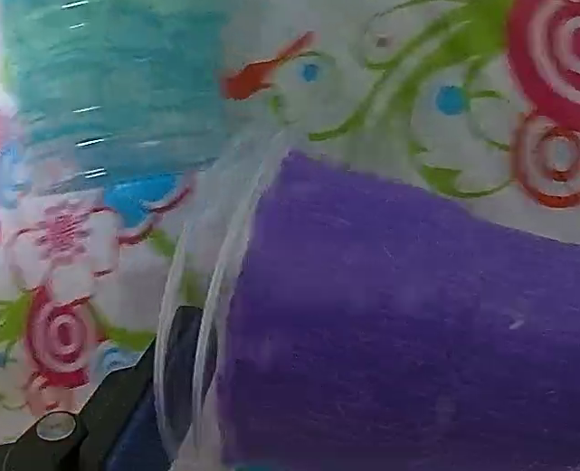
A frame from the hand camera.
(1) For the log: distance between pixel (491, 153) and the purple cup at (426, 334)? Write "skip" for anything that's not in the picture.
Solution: The distance from pixel (491, 153) to the purple cup at (426, 334) is 90 millimetres.
